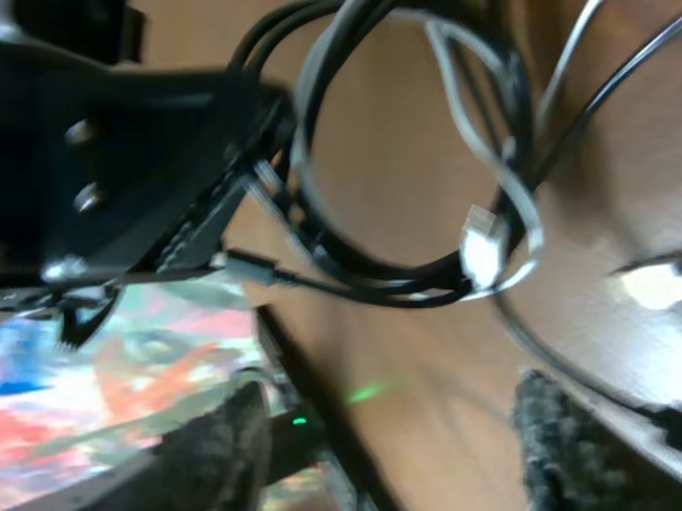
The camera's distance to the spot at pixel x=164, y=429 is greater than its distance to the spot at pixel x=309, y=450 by 0.720m.
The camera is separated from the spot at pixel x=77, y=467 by 1.134m.
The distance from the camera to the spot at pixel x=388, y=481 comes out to 0.411m.
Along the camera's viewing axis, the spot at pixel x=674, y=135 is 0.137m out.
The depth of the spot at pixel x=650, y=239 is 0.151m.
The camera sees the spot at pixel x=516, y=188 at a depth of 0.165m.
